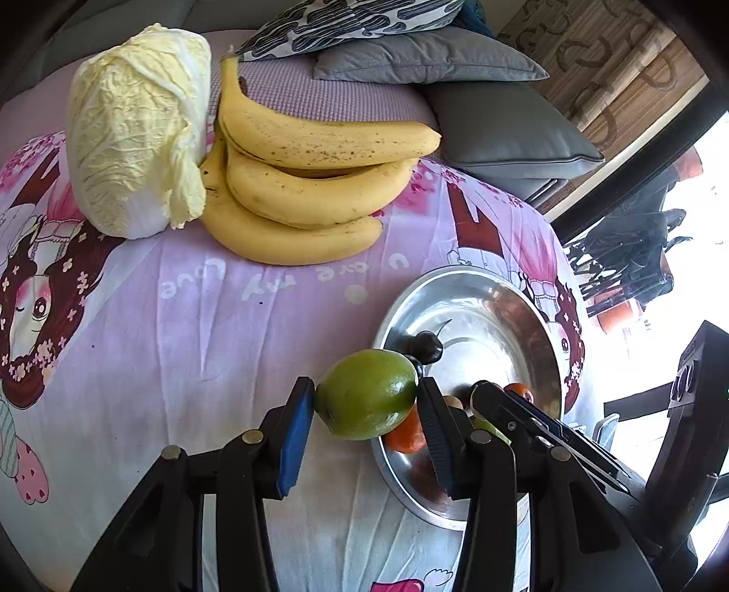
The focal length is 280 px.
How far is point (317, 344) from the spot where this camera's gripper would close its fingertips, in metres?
0.083

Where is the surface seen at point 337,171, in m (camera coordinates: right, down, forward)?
(-0.020, -0.110, 0.198)

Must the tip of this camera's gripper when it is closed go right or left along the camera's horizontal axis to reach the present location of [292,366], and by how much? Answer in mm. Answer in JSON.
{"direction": "left", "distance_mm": 50}

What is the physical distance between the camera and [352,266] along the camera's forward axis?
243 mm

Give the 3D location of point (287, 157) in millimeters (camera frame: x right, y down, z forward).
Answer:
(-50, -102, 159)

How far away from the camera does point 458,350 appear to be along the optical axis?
25.0 centimetres

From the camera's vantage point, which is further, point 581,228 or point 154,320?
point 581,228

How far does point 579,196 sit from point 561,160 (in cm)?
45.4

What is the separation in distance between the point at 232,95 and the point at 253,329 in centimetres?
16.5

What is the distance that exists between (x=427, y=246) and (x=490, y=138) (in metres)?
0.261

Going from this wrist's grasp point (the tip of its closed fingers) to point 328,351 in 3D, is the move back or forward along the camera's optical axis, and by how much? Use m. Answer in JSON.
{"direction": "forward", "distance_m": 0.075}

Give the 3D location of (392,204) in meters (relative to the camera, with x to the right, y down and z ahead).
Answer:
(0.033, -0.120, 0.290)

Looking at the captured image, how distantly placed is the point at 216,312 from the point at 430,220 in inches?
9.50

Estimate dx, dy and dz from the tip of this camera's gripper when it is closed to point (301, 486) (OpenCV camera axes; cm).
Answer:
(-4.2, 8.5, 3.3)

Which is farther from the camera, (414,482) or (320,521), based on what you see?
(414,482)

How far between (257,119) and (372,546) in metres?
0.309

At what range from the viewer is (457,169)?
39.1 centimetres

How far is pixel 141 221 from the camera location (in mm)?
144

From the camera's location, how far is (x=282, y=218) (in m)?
0.183

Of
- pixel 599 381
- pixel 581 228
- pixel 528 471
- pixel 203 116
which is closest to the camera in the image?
pixel 528 471

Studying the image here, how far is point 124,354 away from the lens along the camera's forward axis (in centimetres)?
14.6

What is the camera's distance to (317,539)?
0.149m

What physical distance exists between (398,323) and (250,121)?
17.7 centimetres

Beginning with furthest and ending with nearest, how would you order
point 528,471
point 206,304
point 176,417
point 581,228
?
point 581,228 → point 206,304 → point 176,417 → point 528,471

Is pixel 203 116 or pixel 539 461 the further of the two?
pixel 203 116

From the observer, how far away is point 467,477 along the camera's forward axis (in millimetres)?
65

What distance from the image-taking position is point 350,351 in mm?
211
